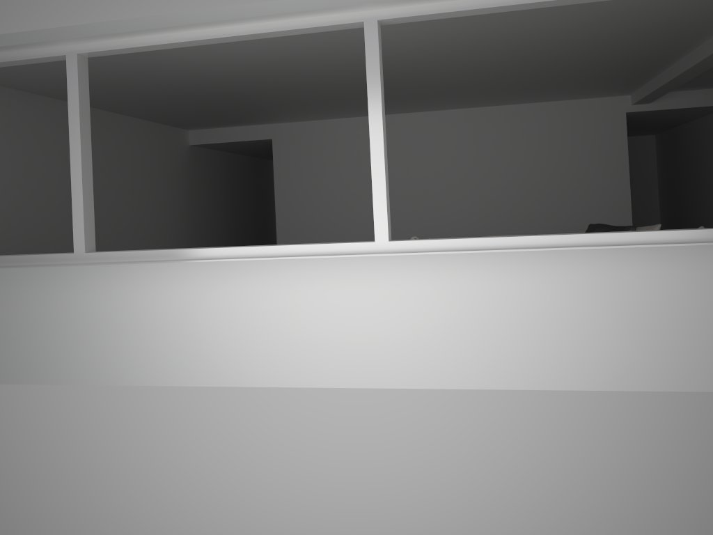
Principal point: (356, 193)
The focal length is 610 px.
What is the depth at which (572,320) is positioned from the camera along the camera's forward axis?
3.59 metres

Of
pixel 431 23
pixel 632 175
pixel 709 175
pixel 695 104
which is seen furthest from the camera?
pixel 632 175

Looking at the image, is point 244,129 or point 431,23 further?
point 244,129

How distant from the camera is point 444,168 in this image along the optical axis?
9079 mm

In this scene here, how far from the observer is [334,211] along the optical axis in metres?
9.41

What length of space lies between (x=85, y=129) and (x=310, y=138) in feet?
18.5

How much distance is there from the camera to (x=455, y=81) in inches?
275

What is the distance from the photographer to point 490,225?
8934 millimetres

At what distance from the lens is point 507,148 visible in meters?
8.90

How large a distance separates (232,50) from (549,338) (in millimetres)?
3365

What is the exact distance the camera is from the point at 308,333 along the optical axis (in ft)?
12.8

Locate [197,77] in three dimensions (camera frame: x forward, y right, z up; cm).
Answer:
(611, -159, 116)

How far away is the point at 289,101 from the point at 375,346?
14.8ft

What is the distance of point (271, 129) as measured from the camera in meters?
9.63

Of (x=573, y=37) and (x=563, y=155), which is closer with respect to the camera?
(x=573, y=37)

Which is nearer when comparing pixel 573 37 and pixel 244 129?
pixel 573 37

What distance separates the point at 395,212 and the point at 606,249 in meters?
5.73

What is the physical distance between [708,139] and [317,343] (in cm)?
805

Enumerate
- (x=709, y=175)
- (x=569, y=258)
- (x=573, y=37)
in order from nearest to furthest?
1. (x=569, y=258)
2. (x=573, y=37)
3. (x=709, y=175)

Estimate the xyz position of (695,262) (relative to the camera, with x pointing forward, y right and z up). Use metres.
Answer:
(3.46, 1.91, -0.39)

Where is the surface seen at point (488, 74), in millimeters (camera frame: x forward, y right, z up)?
(6651, 1431, 1298)

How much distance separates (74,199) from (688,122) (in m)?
9.78

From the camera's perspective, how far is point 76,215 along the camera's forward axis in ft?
12.8
